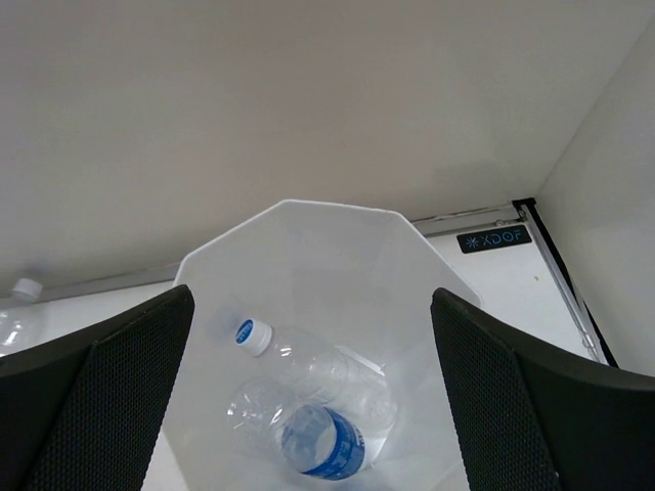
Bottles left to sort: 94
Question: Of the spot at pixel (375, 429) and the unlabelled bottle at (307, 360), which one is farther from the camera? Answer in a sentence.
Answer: It's the spot at pixel (375, 429).

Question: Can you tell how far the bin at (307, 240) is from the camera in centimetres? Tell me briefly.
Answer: Close to 33.7 cm.

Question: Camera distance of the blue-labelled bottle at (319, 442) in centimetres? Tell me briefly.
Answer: Roughly 38.4 cm from the viewpoint.

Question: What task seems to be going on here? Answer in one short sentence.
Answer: Plastic bottles seem to be being collected in a white bin.

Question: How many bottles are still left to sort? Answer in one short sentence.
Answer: There are 94 bottles left to sort.

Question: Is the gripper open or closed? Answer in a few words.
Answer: The gripper is open.

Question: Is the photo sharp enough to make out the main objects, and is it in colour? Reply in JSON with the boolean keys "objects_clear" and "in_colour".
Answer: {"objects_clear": true, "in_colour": true}

